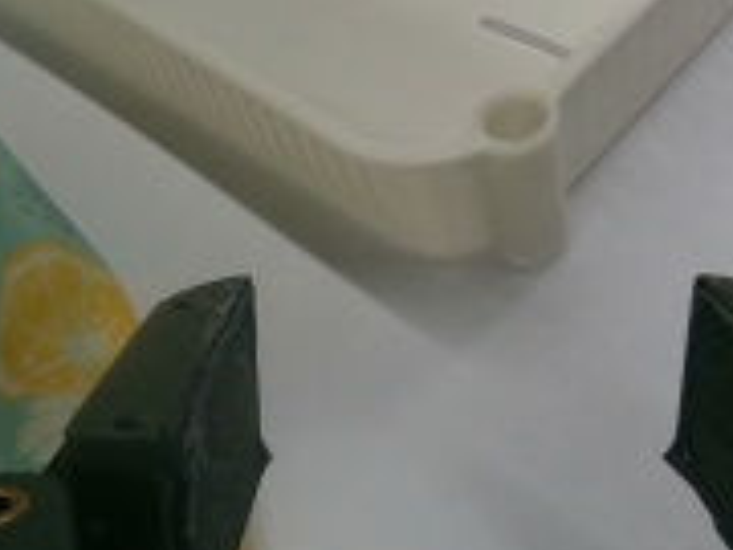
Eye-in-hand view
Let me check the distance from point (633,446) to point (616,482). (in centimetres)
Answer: Around 0.8 centimetres.
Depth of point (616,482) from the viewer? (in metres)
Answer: Looks like 0.158 metres.
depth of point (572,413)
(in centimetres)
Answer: Depth: 16.9 centimetres.
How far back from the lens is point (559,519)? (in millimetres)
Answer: Close to 158 millimetres.
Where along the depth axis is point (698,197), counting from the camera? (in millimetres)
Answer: Maybe 193 millimetres.
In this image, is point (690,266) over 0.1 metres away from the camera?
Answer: yes
